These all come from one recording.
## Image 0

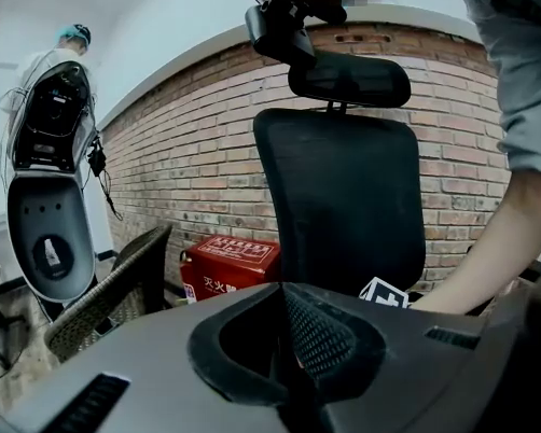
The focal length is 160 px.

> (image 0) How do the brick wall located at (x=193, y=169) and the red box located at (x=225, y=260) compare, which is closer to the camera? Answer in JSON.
{"estimate": "red box"}
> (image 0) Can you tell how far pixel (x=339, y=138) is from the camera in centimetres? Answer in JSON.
{"estimate_cm": 39.9}
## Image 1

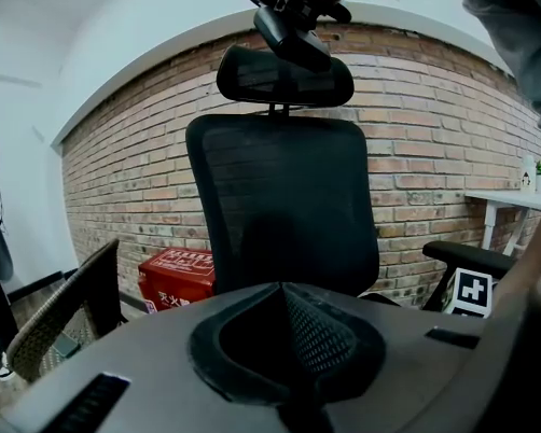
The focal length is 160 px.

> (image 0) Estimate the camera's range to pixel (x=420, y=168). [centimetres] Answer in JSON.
{"estimate_cm": 42.8}
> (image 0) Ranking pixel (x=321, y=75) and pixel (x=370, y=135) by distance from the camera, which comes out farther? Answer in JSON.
{"estimate": "pixel (x=370, y=135)"}
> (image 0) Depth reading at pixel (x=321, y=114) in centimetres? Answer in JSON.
{"estimate_cm": 41.3}
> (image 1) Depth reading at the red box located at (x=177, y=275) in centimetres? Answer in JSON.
{"estimate_cm": 51.5}
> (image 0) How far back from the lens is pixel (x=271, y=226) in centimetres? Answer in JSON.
{"estimate_cm": 69.7}
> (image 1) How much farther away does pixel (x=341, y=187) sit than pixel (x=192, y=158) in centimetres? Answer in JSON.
{"estimate_cm": 5.9}
